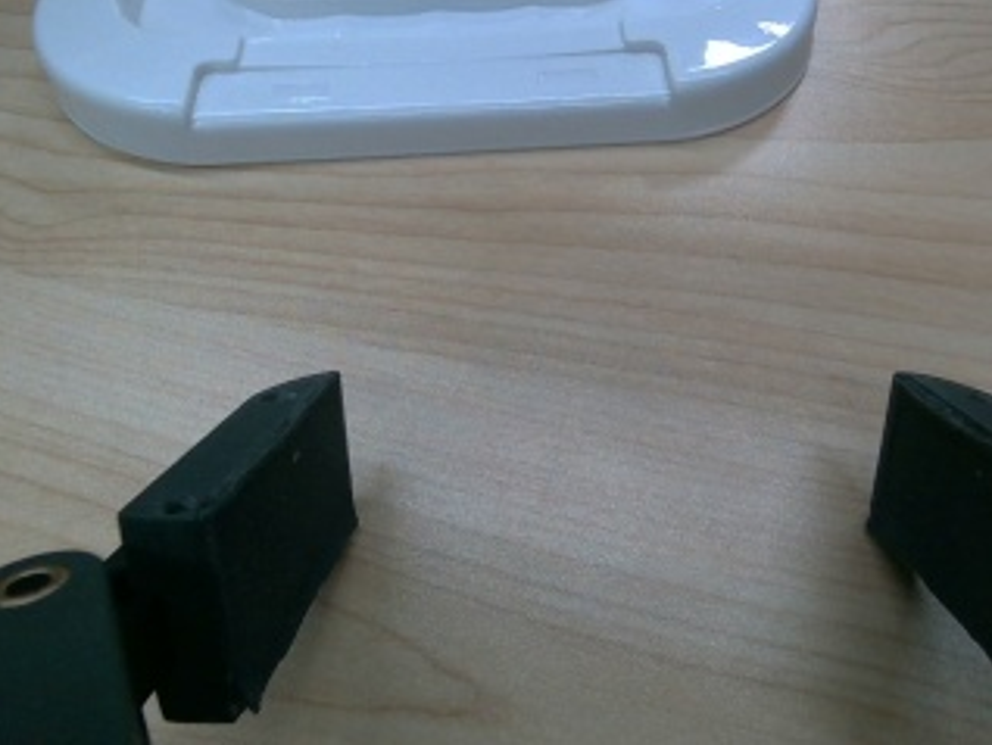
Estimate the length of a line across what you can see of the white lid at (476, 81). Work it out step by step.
Real size ≈ 15.2 cm
Endpoints: (51, 81), (800, 81)
Size in the image = 800 - 51 = 749 px
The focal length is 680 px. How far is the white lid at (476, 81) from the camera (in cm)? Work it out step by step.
Depth = focal length × real size / size in the image = 680 × 15.2 / 749 = 13.8 cm
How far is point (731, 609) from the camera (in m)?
0.096
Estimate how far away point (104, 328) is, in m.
0.118
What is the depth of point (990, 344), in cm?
11.6
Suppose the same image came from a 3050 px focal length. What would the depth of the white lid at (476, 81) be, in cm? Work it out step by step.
Depth = focal length × real size / size in the image = 3050 × 15.2 / 749 = 61.9 cm
